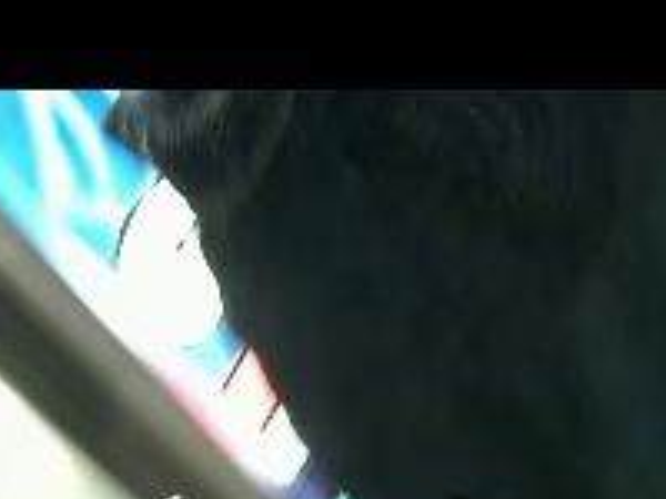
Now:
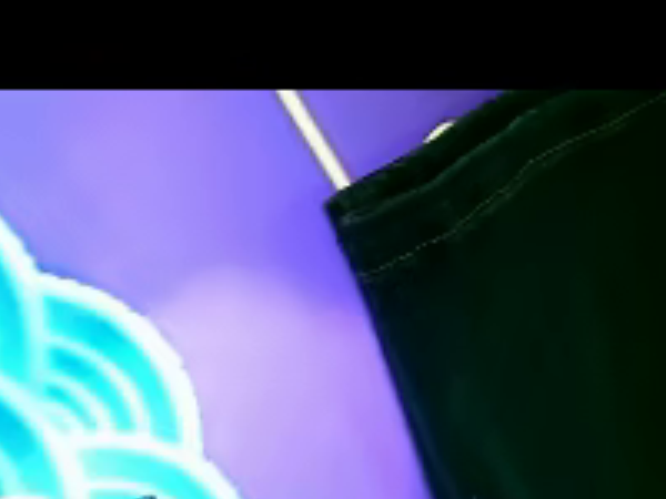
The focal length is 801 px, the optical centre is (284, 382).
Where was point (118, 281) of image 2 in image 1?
out of view
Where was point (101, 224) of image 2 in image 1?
out of view
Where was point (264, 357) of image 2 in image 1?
out of view
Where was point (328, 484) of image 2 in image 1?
out of view
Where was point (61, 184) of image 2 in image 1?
out of view
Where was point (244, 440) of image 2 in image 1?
out of view
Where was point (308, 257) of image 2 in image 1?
out of view
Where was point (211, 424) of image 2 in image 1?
out of view
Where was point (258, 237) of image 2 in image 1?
out of view
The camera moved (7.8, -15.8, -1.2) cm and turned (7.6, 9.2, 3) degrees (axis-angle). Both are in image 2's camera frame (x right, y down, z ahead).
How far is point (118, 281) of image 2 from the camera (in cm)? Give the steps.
In image 1: out of view, so can't triangulate
Estimated depth ≈ 25.0 cm
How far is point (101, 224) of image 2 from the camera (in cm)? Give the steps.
In image 1: out of view, so can't triangulate
Estimated depth ≈ 24.5 cm
